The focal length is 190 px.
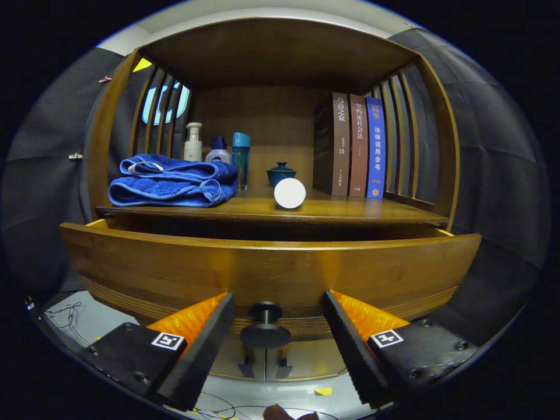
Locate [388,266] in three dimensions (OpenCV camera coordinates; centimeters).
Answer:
(9.2, 5.4, 13.6)

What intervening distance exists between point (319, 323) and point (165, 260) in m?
0.146

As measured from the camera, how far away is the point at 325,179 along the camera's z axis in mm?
416

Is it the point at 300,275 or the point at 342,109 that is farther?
the point at 342,109

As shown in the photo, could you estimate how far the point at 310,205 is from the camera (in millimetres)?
253

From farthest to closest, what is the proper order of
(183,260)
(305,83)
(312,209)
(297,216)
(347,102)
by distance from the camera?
(305,83) → (347,102) → (312,209) → (297,216) → (183,260)

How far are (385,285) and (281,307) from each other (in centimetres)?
9.5

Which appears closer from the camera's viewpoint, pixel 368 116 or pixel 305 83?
pixel 368 116

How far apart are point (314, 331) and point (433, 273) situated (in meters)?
0.142

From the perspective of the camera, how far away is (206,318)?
0.095m

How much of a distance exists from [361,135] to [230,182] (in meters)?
0.284

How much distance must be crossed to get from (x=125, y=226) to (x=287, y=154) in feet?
1.431

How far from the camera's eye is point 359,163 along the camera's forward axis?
0.362 meters

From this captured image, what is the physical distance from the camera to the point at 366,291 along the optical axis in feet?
0.459

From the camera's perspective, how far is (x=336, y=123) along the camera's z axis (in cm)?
34.0

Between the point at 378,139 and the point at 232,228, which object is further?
the point at 378,139

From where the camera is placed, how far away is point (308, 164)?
0.517 meters

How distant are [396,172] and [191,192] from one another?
0.380m

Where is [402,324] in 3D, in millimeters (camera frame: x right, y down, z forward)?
(70, 72, 71)

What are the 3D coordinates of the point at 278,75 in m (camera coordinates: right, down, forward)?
(-0.002, -0.423, 0.395)

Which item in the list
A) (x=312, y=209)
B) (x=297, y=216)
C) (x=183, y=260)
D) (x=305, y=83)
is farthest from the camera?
(x=305, y=83)

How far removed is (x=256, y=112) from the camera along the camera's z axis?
1.566 ft

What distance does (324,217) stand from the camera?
0.636 feet
